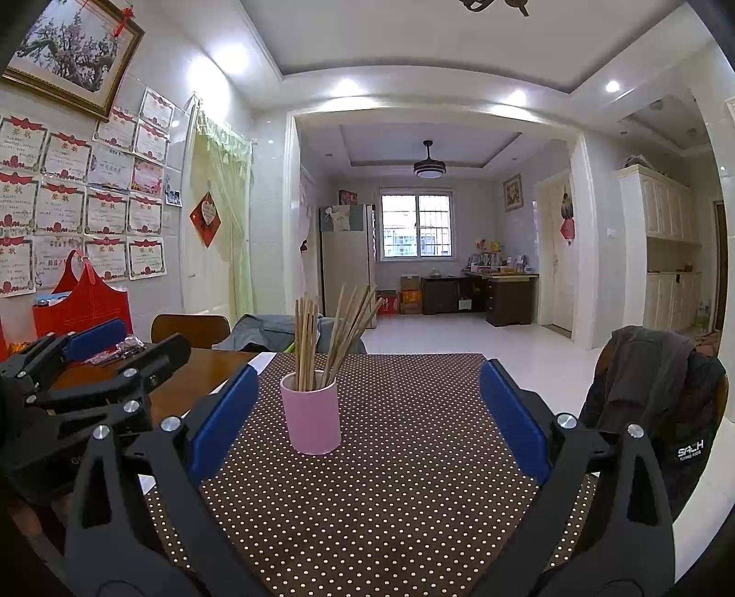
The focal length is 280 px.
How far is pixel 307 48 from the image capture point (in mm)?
1517

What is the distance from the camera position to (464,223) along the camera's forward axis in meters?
4.389

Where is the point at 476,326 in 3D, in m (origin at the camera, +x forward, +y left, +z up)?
(3.607, -1.486, -0.529)

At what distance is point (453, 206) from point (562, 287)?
2187 millimetres

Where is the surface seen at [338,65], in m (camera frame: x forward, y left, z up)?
(1.773, 0.219, 1.781)

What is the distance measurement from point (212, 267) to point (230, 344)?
1338 millimetres

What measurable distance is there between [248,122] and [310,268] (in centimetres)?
174.8

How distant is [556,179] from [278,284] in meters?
3.400

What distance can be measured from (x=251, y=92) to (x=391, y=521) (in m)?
2.718

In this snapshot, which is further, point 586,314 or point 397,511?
point 586,314

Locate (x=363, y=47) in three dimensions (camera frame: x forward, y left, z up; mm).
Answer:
(1548, 15, 1772)

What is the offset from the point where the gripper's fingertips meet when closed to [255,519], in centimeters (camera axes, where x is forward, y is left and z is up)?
(9.1, 12.4, -22.4)

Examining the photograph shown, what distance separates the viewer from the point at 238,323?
1022 millimetres

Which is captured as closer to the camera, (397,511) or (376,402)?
(397,511)

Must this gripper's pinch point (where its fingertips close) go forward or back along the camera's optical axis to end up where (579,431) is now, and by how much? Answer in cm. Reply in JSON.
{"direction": "back", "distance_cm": 7.0}

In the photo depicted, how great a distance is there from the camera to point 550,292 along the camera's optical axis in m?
3.167

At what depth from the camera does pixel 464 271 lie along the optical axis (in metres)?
4.475

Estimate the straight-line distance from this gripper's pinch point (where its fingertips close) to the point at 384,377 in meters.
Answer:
0.496

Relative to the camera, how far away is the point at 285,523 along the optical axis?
0.220 m

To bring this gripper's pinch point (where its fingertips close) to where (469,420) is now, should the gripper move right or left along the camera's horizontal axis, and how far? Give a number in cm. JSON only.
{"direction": "right", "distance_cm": 16.8}

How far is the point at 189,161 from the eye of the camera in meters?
1.442

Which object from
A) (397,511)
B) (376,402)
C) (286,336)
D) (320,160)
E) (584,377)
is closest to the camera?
(397,511)

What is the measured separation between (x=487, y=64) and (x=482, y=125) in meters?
0.783

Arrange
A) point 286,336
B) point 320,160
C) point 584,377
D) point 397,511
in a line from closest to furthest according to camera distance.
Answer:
point 397,511 → point 286,336 → point 584,377 → point 320,160

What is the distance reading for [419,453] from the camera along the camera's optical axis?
0.342 meters

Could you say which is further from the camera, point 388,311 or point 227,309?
point 388,311

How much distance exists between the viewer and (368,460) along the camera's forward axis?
332mm
